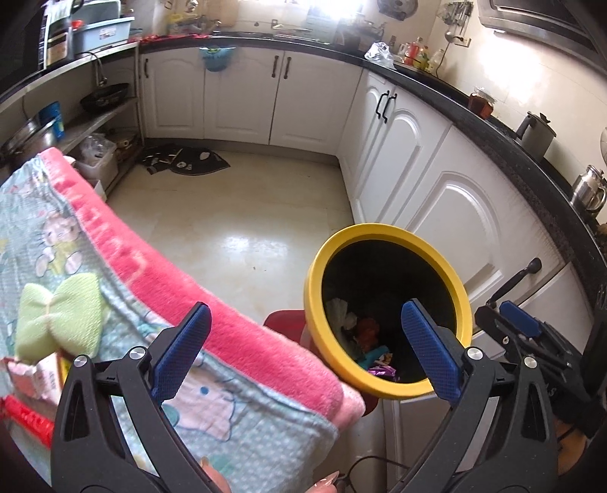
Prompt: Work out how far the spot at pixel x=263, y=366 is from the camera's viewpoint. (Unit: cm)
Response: 16.4

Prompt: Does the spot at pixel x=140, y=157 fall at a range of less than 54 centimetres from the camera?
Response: no

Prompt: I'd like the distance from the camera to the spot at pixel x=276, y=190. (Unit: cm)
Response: 119.7

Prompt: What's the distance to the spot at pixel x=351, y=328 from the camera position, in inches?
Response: 18.8

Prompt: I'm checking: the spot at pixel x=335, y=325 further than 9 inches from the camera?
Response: yes

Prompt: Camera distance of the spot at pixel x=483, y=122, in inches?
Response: 10.9

